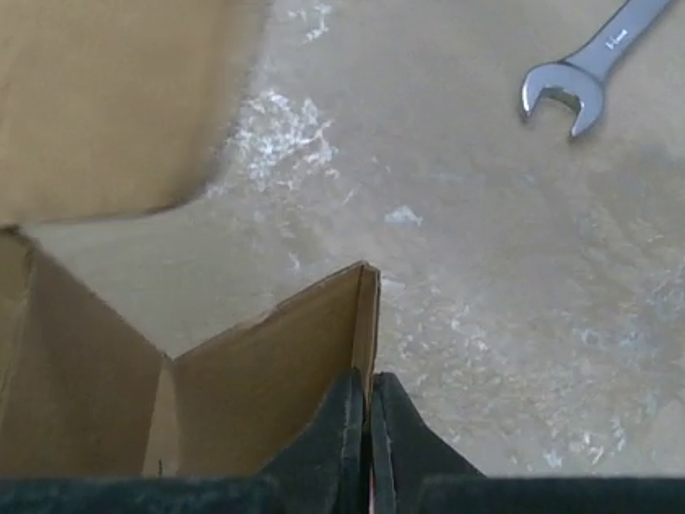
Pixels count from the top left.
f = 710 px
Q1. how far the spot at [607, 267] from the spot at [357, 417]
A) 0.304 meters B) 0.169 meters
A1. B

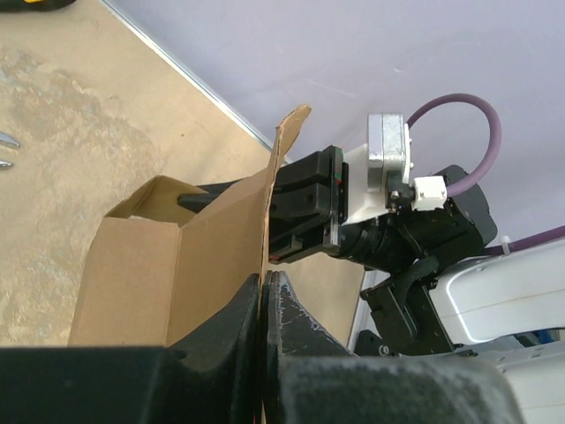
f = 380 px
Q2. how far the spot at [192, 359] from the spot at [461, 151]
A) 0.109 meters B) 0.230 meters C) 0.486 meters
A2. C

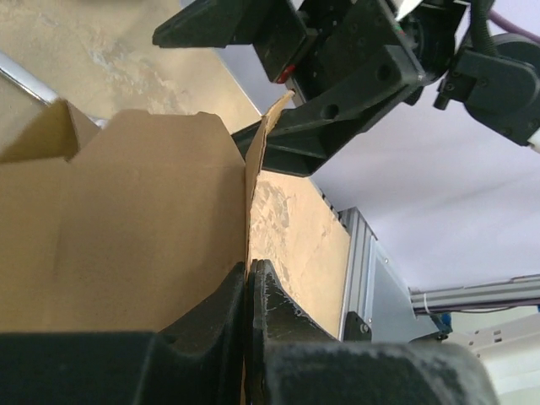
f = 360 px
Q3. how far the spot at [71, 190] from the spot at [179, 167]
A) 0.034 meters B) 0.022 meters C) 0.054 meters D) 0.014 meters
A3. C

